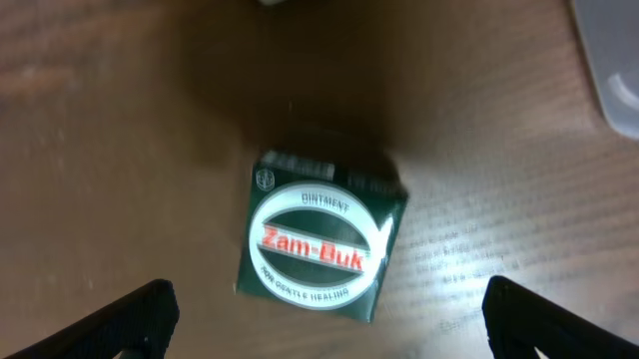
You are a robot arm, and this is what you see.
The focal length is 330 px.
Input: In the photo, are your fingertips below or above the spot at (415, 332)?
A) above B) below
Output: A
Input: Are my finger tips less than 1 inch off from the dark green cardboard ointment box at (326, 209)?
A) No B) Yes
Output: A
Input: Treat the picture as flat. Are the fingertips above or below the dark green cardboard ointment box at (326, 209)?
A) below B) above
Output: A
